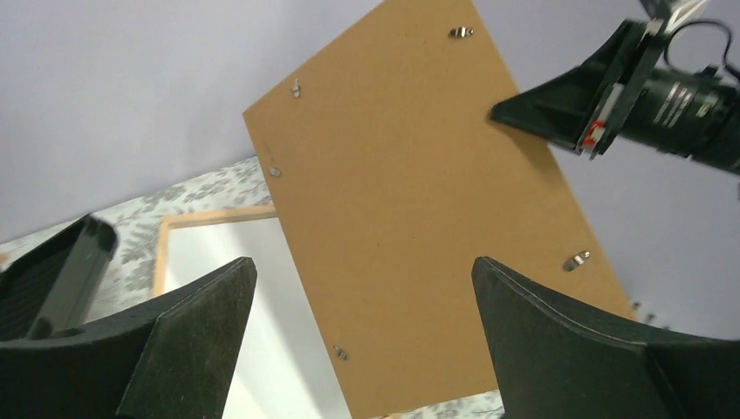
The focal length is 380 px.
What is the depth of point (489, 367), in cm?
34.3
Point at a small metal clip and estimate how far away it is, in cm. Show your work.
Location: (578, 259)
Opposite edges: (564, 269), (589, 252)
Apparent size = sqrt((589 - 564)^2 + (269 - 252)^2) = 30 px
Actual size: about 2.4 cm
Depth = focal length * actual size / apparent size = 380 * 2.4 / 30 = 30.4 cm
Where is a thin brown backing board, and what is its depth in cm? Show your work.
Location: (414, 188)
Opposite edges: (298, 269), (543, 141)
Apparent size = sqrt((543 - 298)^2 + (269 - 141)^2) = 276 px
Actual size: about 29.6 cm
Depth = focal length * actual size / apparent size = 380 * 29.6 / 276 = 40.8 cm
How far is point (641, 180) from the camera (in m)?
0.634
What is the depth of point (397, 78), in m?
0.388
